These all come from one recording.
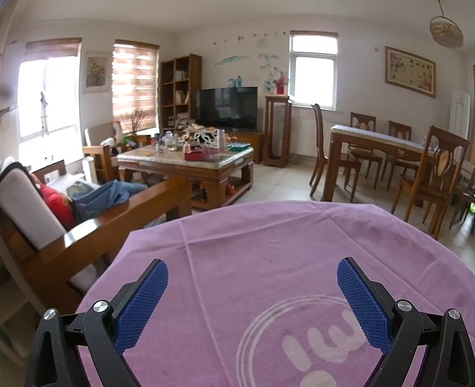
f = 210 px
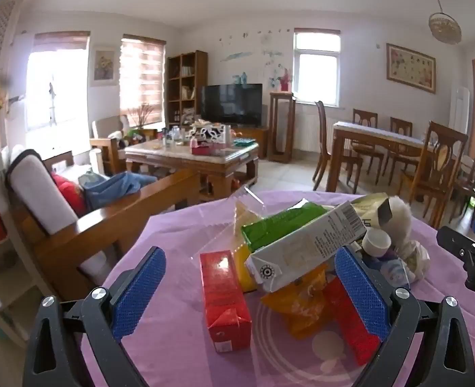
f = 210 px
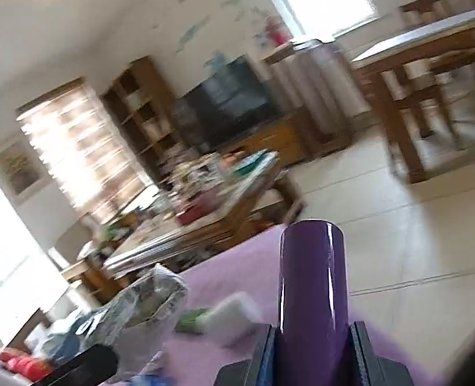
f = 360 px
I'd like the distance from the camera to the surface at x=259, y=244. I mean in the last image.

around 0.46 m

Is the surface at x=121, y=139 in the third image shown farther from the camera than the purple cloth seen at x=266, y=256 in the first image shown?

yep

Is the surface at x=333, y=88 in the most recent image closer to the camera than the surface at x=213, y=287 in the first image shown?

nope

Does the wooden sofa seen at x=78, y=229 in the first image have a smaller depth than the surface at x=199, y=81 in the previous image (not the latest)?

yep

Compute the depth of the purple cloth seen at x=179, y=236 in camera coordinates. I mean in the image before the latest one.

around 0.32 m

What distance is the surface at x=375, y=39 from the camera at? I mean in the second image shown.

around 2.01 m

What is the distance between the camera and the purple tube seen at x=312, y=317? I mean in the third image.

around 0.10 m

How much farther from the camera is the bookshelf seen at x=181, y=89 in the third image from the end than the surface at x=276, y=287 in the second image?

3.43 m

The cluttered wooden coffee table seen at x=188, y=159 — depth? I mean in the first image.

around 1.73 m

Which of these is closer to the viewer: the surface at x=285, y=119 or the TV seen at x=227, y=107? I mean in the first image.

the surface at x=285, y=119

